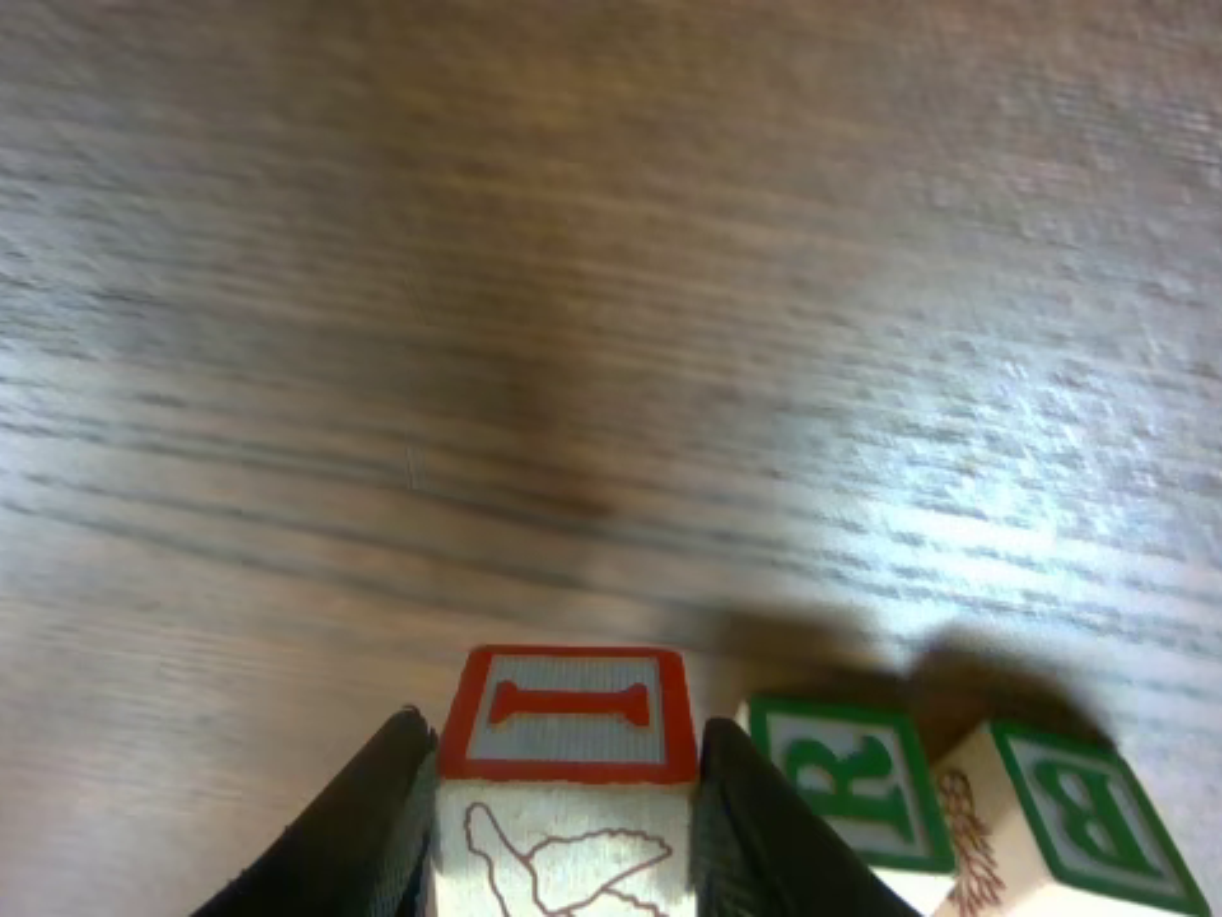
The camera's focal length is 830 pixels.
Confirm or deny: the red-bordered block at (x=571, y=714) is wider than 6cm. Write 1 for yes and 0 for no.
0
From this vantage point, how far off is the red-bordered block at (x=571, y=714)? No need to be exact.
About 9cm
